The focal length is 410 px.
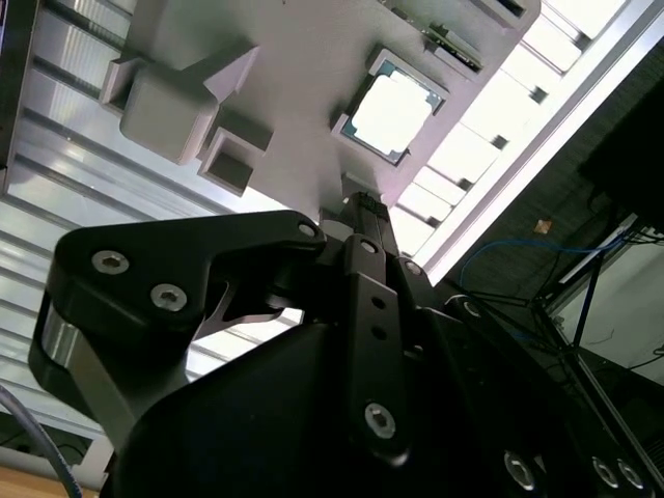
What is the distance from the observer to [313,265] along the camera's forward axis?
0.382ft

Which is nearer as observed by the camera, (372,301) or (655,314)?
(372,301)

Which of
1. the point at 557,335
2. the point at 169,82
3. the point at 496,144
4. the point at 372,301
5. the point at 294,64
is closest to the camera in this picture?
the point at 372,301

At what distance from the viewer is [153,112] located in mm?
151

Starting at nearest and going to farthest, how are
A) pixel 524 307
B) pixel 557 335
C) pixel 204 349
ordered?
1. pixel 204 349
2. pixel 557 335
3. pixel 524 307

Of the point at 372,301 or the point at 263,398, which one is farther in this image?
the point at 372,301

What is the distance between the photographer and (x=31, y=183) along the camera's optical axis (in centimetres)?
32.1

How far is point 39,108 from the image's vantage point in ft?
0.954

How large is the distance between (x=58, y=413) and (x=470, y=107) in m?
0.546

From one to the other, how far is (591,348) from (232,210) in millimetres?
1470

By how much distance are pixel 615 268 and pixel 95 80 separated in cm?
135.9

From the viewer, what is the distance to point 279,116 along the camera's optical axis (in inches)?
11.34

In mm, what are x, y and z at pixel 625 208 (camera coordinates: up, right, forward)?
(99, 739, 1020)

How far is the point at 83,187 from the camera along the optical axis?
324mm

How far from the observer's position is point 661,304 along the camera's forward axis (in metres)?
1.269

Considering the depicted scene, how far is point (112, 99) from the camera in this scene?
25.0 centimetres

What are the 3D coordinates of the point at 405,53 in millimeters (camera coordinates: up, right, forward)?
(126, 48, 265)

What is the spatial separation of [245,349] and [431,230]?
220 mm

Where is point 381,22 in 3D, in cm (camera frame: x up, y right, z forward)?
(14.1, 3.2, 25.6)

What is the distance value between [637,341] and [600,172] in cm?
65.3

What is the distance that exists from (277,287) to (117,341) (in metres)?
0.049

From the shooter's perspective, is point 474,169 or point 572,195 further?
point 572,195

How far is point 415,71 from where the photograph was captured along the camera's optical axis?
0.262 m
